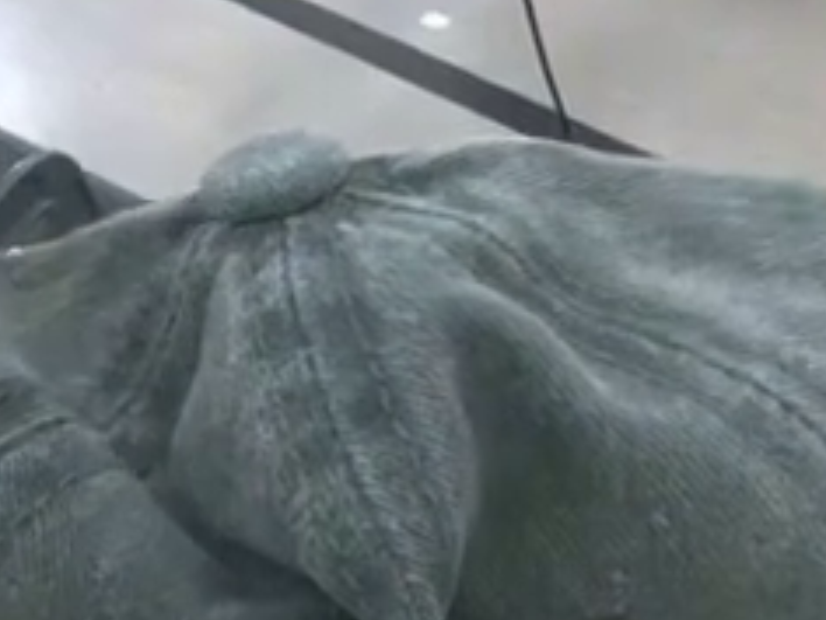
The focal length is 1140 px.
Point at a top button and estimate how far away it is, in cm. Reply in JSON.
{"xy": [285, 169], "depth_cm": 13.0}
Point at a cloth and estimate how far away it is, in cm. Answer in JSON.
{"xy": [589, 415], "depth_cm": 11.6}
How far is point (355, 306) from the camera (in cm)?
11.8
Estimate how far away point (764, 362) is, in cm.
12.3
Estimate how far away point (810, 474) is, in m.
0.117
